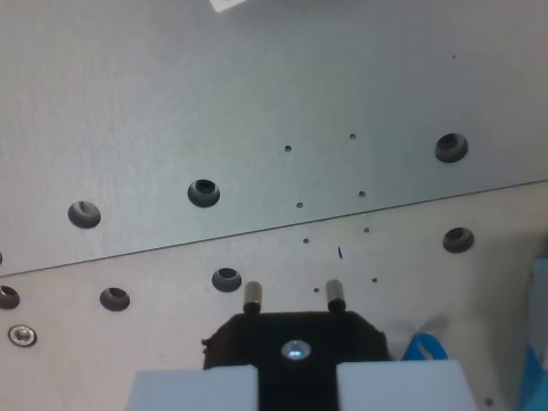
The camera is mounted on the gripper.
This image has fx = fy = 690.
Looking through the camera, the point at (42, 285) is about 42.5 centimeters away.
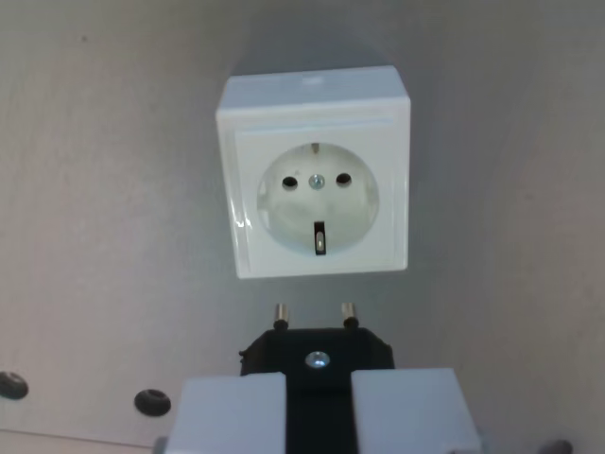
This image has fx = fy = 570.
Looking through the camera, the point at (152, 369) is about 28.4 centimeters away.
